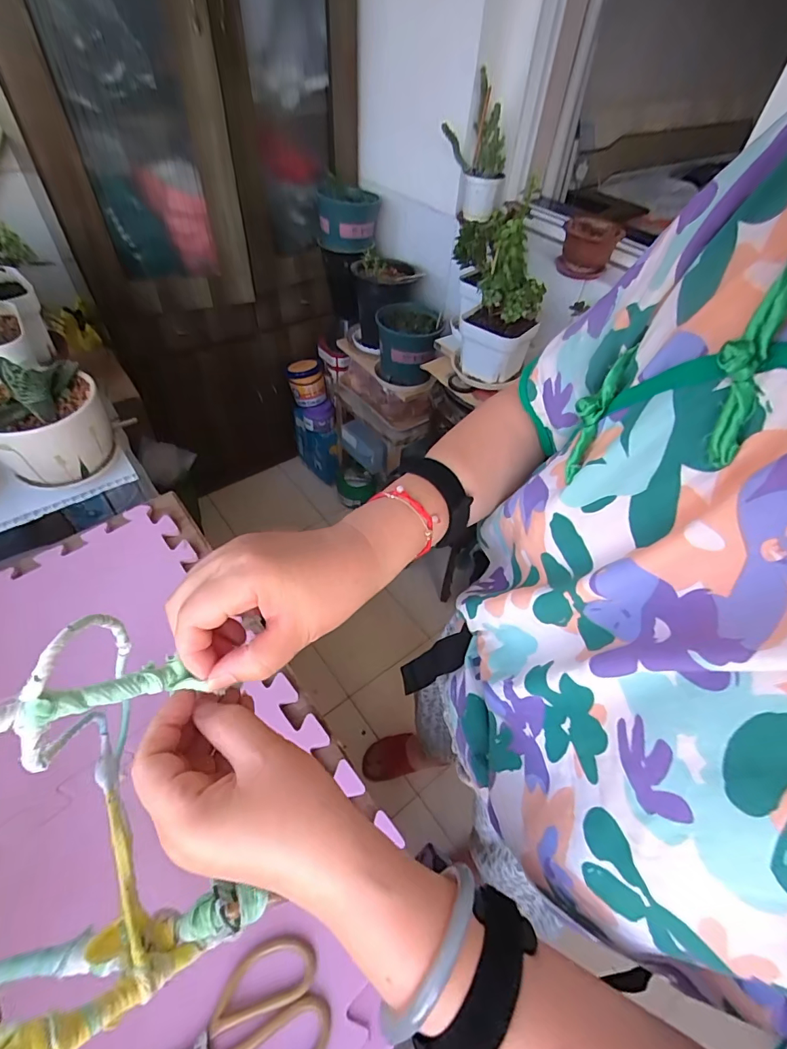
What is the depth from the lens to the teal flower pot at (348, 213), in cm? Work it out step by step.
Opposite edges: (348, 185), (348, 254)
Actual size parallel to the image plane ≈ 21.0 cm
Size in the image = 254 - 185 = 69 px
Focal length ≈ 450 px
Depth = focal length × actual size / size in the image = 450 × 21.0 / 69 = 137.0 cm
